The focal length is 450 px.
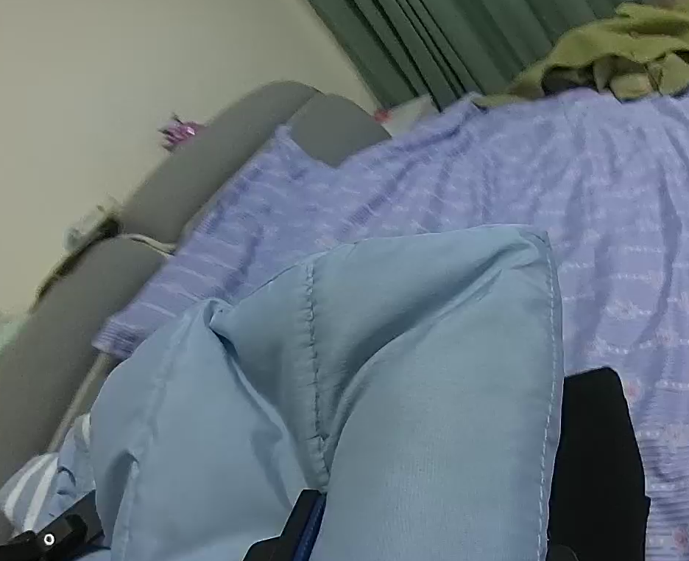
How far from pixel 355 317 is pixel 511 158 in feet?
2.792

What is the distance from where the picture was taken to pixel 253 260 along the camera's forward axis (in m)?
0.890

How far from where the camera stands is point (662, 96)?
2.488 feet

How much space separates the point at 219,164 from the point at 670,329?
100.9cm

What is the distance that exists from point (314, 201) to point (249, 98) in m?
0.688

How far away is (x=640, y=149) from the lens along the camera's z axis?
64.5 centimetres

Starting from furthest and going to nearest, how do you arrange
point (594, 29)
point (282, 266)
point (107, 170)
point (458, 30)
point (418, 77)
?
point (418, 77) > point (458, 30) > point (107, 170) > point (594, 29) > point (282, 266)

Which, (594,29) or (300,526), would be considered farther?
(594,29)

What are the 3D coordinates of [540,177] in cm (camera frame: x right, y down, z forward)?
(34.3, -20.0, 75.8)

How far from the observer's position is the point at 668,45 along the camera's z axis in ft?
2.500

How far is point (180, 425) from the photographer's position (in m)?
0.139

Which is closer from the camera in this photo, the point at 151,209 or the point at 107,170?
the point at 151,209

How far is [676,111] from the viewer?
67.8cm

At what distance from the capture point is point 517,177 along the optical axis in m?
0.805

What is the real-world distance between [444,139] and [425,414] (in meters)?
1.035

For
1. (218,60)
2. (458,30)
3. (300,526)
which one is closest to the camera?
(300,526)

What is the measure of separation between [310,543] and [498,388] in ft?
0.212

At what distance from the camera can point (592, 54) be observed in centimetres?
90.0

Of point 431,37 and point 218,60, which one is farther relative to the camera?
point 431,37

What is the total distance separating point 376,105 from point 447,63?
0.456m

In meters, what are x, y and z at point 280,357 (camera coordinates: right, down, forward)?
(-0.021, 0.024, 0.146)

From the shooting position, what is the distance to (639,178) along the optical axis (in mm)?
587

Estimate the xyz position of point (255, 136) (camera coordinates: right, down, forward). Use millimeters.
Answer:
(-247, -396, 1184)
